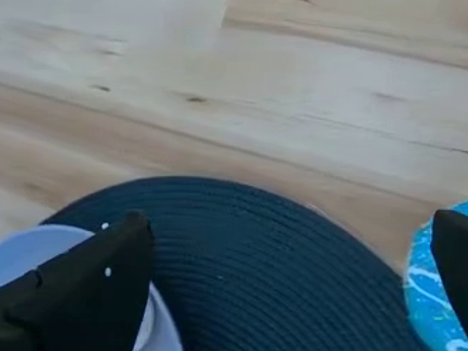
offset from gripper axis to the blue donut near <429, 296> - 7.1 cm right, then 8.0 cm down.
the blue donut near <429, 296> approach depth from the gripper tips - 7.4 cm.
